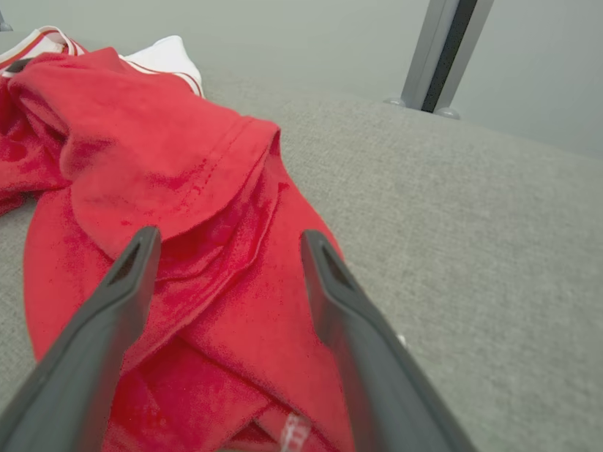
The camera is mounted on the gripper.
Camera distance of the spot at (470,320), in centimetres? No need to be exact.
about 15 centimetres
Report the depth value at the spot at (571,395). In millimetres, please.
about 131 millimetres
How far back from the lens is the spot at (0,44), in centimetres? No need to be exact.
about 33 centimetres
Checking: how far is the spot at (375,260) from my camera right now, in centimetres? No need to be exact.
about 16 centimetres
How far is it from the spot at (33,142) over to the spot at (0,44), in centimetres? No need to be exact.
about 32 centimetres
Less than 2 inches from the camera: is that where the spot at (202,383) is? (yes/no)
no
